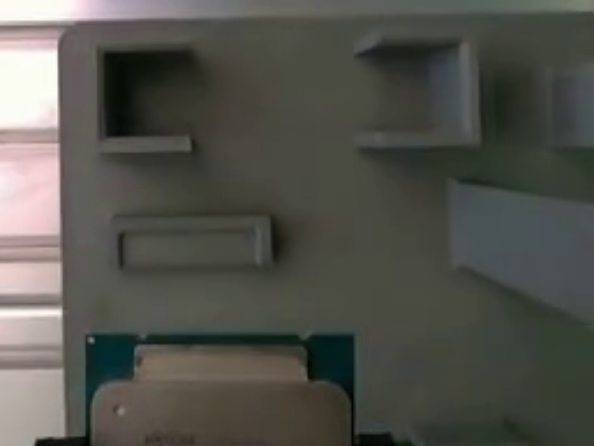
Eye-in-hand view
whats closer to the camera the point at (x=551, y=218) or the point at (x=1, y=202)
The point at (x=551, y=218).

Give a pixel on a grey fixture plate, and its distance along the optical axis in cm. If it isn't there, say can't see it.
(x=354, y=220), 34.3 cm

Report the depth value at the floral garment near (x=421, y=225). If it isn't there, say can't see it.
can't see it

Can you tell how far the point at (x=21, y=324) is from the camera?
About 33.7 cm.

